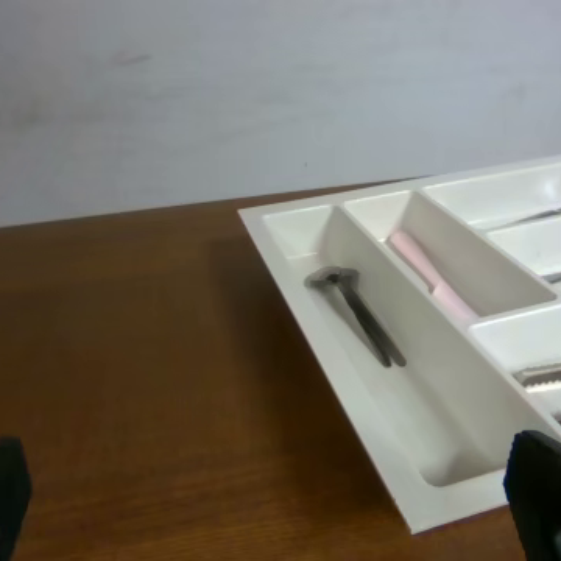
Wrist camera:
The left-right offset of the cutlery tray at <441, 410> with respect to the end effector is 107 mm to the right.
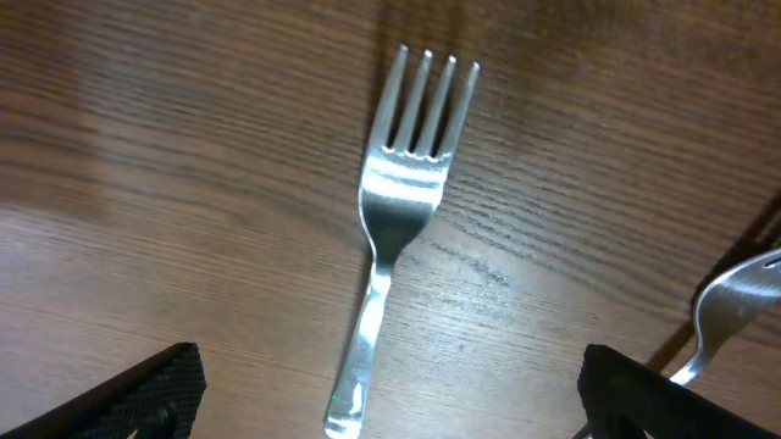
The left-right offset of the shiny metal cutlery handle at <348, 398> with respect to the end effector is 18 mm to the left.
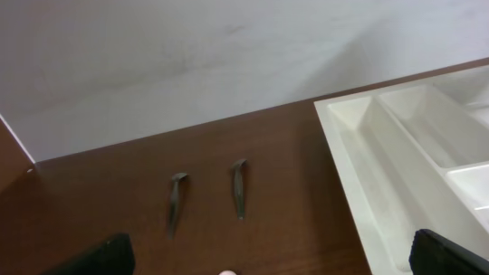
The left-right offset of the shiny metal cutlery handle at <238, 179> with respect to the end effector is 52 mm to the left.
